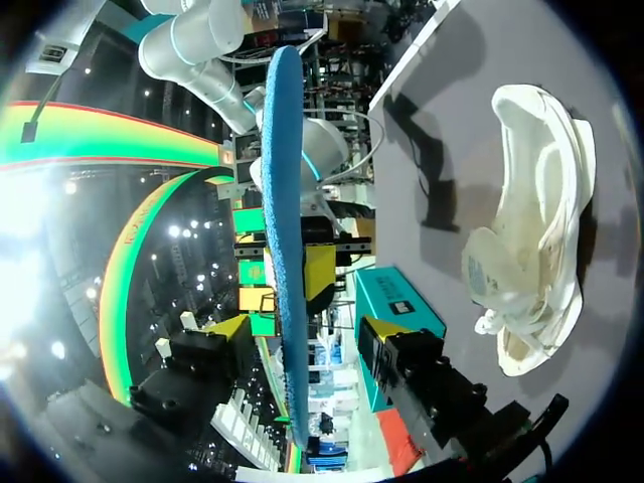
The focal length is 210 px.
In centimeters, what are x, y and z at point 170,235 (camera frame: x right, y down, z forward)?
(-366.3, -12.4, 452.5)

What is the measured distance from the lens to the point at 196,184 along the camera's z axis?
17.351ft

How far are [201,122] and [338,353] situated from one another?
7.95 metres

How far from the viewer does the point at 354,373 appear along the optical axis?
16.117 feet

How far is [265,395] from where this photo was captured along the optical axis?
6.19 meters

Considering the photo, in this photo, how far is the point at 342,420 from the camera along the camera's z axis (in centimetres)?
449.9

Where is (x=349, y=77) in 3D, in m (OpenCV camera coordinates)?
(0.426, -1.996, 2.029)

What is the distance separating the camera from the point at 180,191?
4.75m

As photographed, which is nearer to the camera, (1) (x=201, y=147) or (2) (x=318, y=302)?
(2) (x=318, y=302)

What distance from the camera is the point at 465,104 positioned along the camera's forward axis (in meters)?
0.23

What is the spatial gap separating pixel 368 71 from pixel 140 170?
16.912 feet

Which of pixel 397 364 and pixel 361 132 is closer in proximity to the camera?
pixel 397 364

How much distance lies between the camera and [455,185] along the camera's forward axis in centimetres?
31.9

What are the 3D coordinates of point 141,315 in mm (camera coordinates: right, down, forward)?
(-3860, 1661, 3350)

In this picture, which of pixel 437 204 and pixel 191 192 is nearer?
pixel 437 204

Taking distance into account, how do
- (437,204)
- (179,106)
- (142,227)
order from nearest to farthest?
(437,204), (142,227), (179,106)

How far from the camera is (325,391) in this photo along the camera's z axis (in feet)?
15.83

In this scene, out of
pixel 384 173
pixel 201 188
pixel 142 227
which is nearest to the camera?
pixel 384 173

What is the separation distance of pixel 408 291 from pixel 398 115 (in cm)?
50.2

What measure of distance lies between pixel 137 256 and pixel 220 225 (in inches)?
148.12

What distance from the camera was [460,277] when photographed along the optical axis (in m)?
0.32

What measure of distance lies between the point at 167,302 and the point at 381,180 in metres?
5.64

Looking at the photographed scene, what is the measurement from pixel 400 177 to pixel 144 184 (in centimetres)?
557.9
